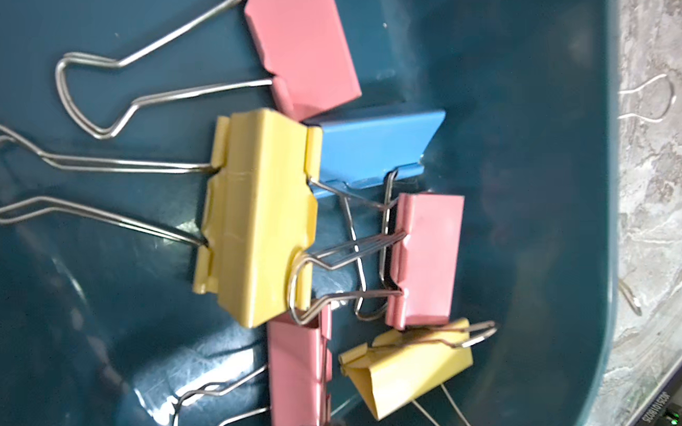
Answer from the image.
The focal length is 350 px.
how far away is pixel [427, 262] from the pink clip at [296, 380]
6.5 cm
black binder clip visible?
no
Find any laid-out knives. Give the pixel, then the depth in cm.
The camera can't see the laid-out knives from here.
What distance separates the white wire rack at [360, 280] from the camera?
This image doesn't seem to have a white wire rack in it.
